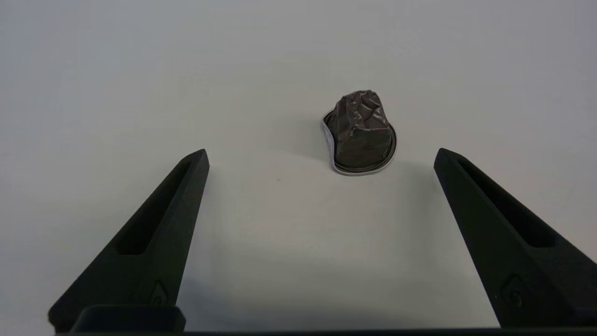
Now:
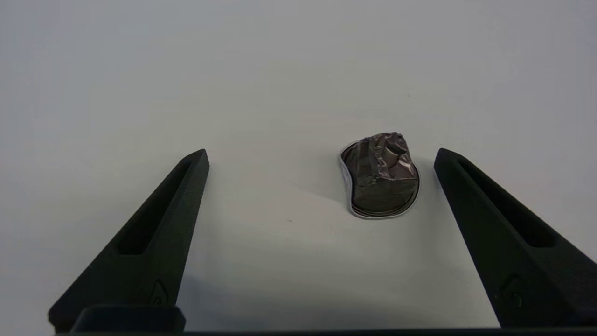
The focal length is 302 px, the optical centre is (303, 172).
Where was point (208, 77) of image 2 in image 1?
[198, 54]
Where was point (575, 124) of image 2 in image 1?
[539, 86]
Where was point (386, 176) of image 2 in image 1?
[362, 126]
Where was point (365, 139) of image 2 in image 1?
[343, 98]
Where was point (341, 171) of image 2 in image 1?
[324, 134]
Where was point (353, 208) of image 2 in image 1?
[336, 165]
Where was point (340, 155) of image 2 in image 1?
[323, 119]
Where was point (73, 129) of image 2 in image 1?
[72, 105]
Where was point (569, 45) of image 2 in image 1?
[533, 16]
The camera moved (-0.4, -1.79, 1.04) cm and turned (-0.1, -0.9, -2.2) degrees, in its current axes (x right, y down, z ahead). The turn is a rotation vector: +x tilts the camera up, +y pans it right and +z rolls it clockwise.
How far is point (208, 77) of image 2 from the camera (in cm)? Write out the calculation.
In image 1: (198, 54)
Lens distortion: small
Without the rotation = (198, 54) rotated by (0.1, 0.9, 2.2) degrees = (208, 50)
Disparity in y = 50 - 77 = -27 px
Pixels from centre = 50 - 172 = -122 px
Depth = (focal length * move down - pixels from centre * move ahead) / disparity = (302 * (-1.79) - (-122) * 1.04) / (-27) = (-540.58 - (-126.88)) / (-27) = -413.7 / (-27) = 15.3 cm
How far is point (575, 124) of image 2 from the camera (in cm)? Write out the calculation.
In image 1: (539, 86)
Lens distortion: small
Without the rotation = (539, 86) rotated by (0.1, 0.9, 2.2) degrees = (550, 94)
Disparity in y = 94 - 124 = -30 px
Pixels from centre = 94 - 172 = -78 px
Depth = (focal length * move down - pixels from centre * move ahead) / disparity = (302 * (-1.79) - (-78) * 1.04) / (-30) = (-540.58 - (-81.12)) / (-30) = -459.46 / (-30) = 15.3 cm
